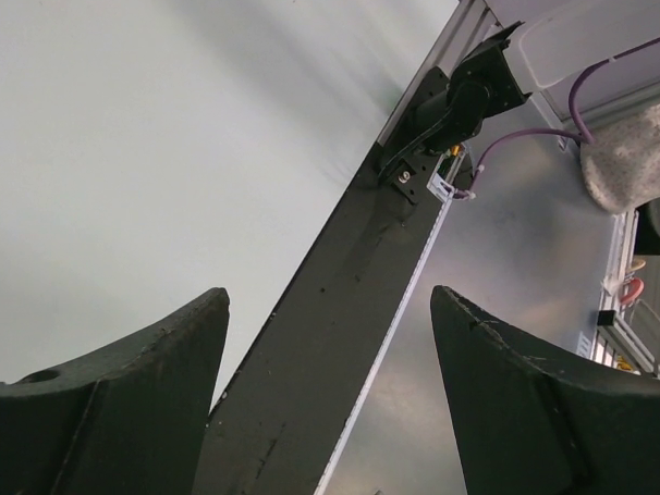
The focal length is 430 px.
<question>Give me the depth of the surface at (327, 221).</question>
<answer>431 millimeters from the camera.</answer>
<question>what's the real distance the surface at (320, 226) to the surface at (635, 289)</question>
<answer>Estimated: 680 millimeters.</answer>
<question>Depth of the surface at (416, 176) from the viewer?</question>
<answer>Close to 502 millimeters.</answer>
